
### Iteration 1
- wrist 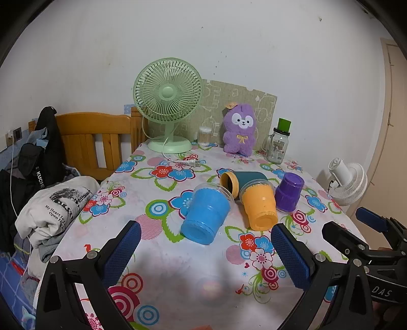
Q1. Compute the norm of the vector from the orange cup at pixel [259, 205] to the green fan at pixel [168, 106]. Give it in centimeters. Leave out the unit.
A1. 37.0

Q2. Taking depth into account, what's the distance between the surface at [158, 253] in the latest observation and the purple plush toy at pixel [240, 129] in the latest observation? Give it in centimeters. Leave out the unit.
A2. 52.2

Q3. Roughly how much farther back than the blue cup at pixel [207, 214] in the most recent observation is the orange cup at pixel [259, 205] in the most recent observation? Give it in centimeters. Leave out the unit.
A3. 4.2


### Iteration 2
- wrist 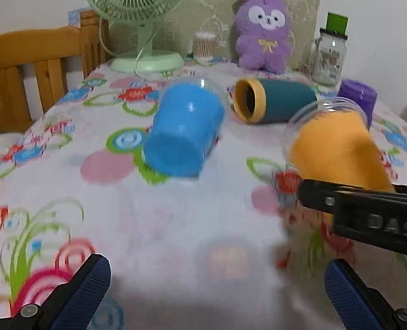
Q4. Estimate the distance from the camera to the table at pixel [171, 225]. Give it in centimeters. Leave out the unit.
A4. 18.5

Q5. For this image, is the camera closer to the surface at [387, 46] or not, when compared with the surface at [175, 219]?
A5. No.


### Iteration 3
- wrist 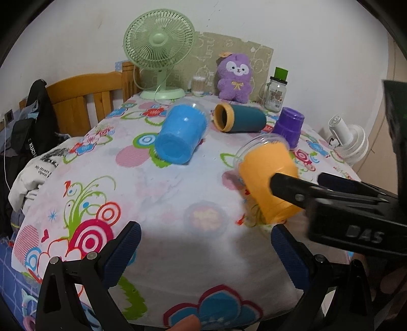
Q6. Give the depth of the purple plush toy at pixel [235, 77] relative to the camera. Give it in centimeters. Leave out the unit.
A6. 48.9

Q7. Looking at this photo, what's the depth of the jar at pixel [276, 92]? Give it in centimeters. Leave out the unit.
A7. 48.8

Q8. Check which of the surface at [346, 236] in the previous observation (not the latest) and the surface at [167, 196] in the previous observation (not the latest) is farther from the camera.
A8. surface at [167, 196] in the previous observation (not the latest)


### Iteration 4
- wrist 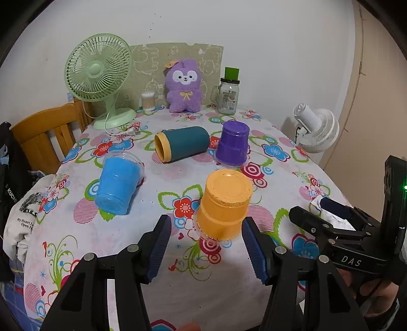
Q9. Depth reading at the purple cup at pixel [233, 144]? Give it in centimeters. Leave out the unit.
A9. 28.8

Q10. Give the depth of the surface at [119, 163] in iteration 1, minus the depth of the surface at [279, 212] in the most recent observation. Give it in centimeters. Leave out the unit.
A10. 45.4

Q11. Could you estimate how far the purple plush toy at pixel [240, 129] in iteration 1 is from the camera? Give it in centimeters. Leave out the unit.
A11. 58.0

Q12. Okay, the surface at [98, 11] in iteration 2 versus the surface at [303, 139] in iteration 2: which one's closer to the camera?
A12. surface at [303, 139] in iteration 2

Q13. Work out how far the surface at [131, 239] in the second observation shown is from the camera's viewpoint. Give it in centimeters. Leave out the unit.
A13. 17.2

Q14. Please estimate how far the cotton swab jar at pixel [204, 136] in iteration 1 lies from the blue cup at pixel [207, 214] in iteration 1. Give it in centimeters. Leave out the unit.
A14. 47.8

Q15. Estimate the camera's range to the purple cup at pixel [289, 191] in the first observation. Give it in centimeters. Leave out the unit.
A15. 30.6

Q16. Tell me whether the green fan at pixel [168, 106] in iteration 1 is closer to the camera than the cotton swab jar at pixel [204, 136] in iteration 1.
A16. Yes.

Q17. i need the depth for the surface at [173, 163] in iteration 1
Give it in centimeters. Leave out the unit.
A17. 47.3

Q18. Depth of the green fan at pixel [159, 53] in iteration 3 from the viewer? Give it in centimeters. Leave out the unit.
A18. 33.6

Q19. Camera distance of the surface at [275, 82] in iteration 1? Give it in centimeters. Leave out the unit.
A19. 56.2

